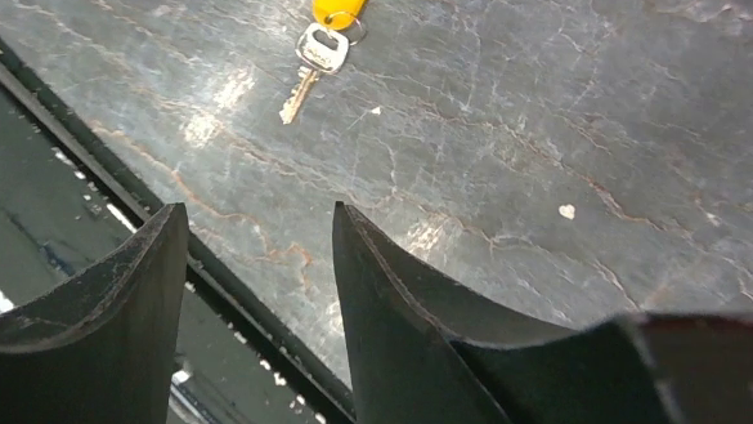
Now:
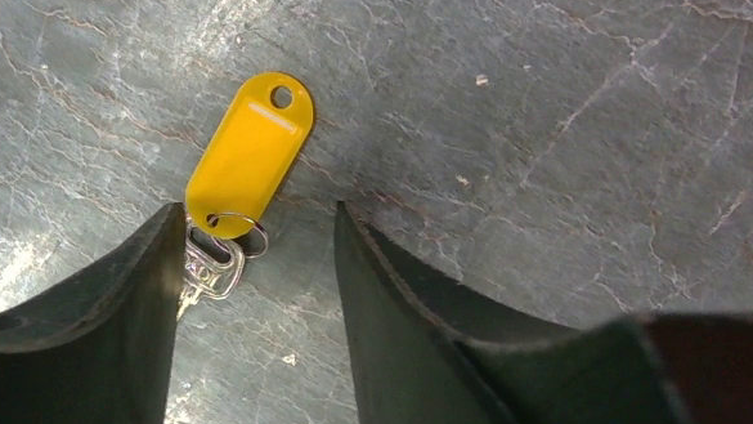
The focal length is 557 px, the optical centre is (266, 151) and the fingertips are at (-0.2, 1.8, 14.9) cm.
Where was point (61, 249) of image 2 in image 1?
[232, 58]
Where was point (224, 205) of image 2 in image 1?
[336, 10]
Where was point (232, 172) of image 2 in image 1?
out of view
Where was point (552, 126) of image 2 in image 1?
out of view
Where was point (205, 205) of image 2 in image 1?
[324, 11]
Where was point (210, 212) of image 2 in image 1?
[327, 14]
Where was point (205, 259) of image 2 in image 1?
[323, 50]
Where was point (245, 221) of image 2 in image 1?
[348, 17]
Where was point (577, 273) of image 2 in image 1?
[548, 29]
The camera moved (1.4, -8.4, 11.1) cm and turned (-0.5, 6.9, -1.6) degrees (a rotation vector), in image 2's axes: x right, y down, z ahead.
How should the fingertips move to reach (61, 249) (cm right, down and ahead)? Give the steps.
In image 1: (232, 58)
Lens distortion: small
Without the rotation = (232, 58) rotated by (0.5, -6.9, 1.6) degrees = (166, 50)
Disparity in y = 50 − 249 = -199 px
Pixels from centre = 50 − 151 = -101 px
Depth = (focal length × move down − pixels from centre × move ahead) / disparity = (557 × (-8.4) − (-101) × 11.1) / (-199) = (-4678.8 − (-1121.1)) / (-199) = -3557.7 / (-199) = 17.9 cm
Right of the camera = (x − centre x) × depth / focal length = (61 − 266) × 17.9 / 557 = -6.6 cm
Down from the camera = (y − centre y) × depth / focal length = (249 − 151) × 17.9 / 557 = 3.1 cm
From the fingertips = (right, down, depth) − fingertips = (-6.6, 3.1, 17.9) − (-0.2, 1.8, 14.9) = (-6.4, 1.3, 3.0) cm
Between the fingers? no
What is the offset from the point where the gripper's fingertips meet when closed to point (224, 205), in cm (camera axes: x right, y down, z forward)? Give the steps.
In image 1: (336, 10)
Lens distortion: small
Without the rotation = (336, 10) rotated by (0.5, -6.9, 1.6) degrees = (273, 7)
Disparity in y = 7 − 205 = -198 px
Pixels from centre = 7 − 151 = -144 px
Depth = (focal length × move down − pixels from centre × move ahead) / disparity = (557 × (-8.4) − (-144) × 11.1) / (-198) = (-4678.8 − (-1598.4)) / (-198) = -3080.4 / (-198) = 15.6 cm
Right of the camera = (x − centre x) × depth / focal length = (224 − 266) × 15.6 / 557 = -1.2 cm
Down from the camera = (y − centre y) × depth / focal length = (205 − 151) × 15.6 / 557 = 1.5 cm
From the fingertips = (right, down, depth) − fingertips = (-1.2, 1.5, 15.6) − (-0.2, 1.8, 14.9) = (-1.0, -0.3, 0.7) cm
Between the fingers? maybe
